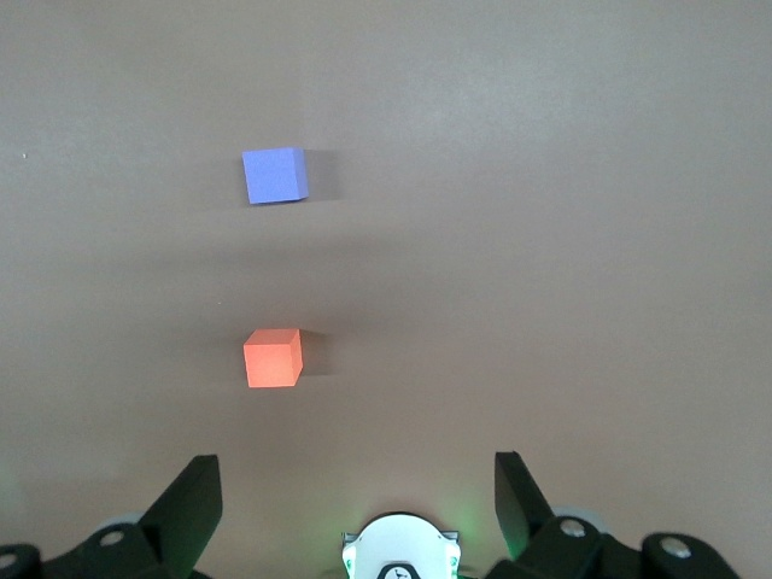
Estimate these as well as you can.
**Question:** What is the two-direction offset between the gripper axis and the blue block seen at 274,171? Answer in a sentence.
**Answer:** Move the gripper 119 mm to the left and 154 mm up.

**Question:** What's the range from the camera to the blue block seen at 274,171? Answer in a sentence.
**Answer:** The blue block seen at 274,171 appears at a camera distance of 544 mm.

